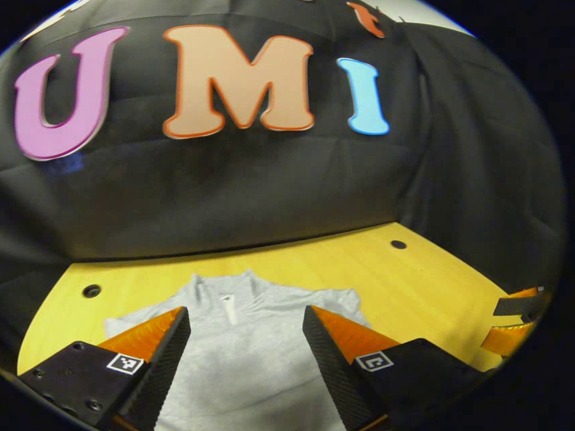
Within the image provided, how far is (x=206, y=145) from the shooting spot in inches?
15.08

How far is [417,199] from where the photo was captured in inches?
29.92

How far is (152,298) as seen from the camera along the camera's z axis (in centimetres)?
33.2

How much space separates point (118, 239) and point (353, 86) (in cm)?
74.0

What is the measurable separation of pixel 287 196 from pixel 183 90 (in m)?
0.36

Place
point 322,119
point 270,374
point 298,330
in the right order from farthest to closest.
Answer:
1. point 322,119
2. point 298,330
3. point 270,374

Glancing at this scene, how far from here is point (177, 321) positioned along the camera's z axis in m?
0.10

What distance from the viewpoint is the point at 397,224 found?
777mm

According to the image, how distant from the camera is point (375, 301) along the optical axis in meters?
0.40

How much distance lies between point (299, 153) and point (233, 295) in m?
0.38

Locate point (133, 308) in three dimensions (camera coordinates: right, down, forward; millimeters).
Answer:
(-278, 204, 294)

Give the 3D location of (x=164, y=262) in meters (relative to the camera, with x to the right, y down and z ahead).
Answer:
(-0.296, 0.131, 0.452)

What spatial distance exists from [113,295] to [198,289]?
19.6cm

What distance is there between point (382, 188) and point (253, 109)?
1.617 ft

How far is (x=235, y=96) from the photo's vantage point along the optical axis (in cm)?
36.8

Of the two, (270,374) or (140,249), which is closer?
(270,374)

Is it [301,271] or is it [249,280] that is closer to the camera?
[249,280]

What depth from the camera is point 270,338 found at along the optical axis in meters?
0.26

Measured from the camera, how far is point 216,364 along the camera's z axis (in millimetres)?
194

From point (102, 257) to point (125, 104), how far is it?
409 mm

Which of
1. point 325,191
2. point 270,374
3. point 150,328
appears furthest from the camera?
point 325,191

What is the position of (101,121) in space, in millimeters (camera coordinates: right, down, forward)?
(-328, -204, 249)

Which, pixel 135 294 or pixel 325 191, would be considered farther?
pixel 325 191
